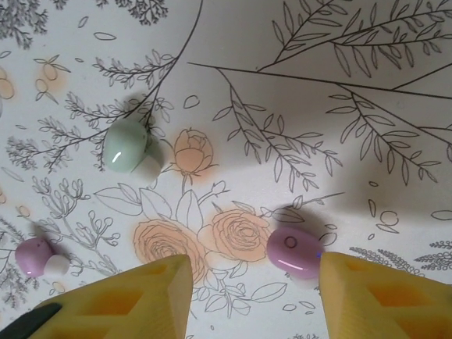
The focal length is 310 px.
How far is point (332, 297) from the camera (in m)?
0.081
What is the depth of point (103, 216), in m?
0.147
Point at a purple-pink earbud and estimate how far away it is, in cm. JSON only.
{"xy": [37, 260], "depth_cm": 15.9}
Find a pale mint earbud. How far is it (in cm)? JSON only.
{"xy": [126, 155], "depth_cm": 10.9}
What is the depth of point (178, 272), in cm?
7.9
